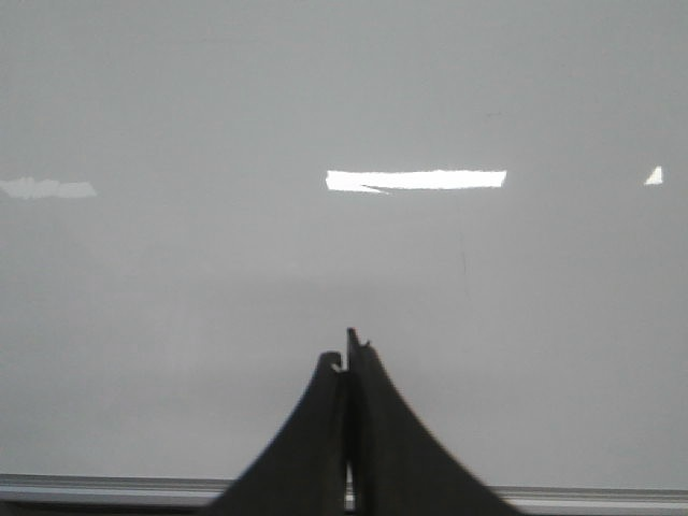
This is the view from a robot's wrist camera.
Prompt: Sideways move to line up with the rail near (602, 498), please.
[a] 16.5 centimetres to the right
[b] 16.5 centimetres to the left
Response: a

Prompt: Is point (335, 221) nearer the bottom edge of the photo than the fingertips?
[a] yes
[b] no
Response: b

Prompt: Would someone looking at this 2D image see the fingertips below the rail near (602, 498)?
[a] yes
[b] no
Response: b

